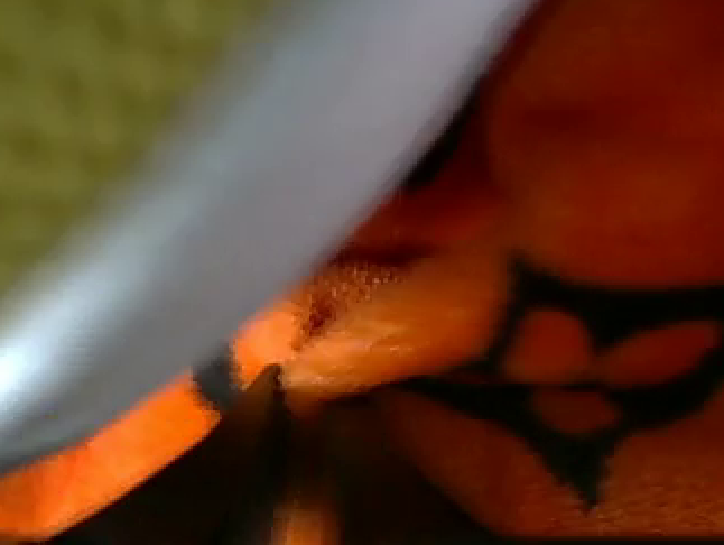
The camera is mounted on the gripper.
**Question:** distance camera point (99, 516)
(a) 6 inches
(b) 3 inches
**Answer:** b

**Question:** What's the depth to point (256, 422)?
(a) 10 inches
(b) 1 inch
(c) 2 inches
(d) 4 inches
**Answer:** d

**Question:** Estimate the camera's range to point (613, 359).
(a) 4 inches
(b) 6 inches
**Answer:** a

**Question:** In this image, is point (639, 355) over 1.8 inches away from the camera?
(a) Yes
(b) No
**Answer:** a

**Question:** Distance of point (637, 364) from the lens?
(a) 4 inches
(b) 15 inches
(c) 28 inches
(d) 8 inches
**Answer:** a

**Question:** Estimate depth: point (386, 353).
(a) 5 inches
(b) 3 inches
**Answer:** a

**Question:** What depth would a depth sensor at the camera report for point (350, 380)?
(a) 3 inches
(b) 7 inches
(c) 5 inches
**Answer:** c

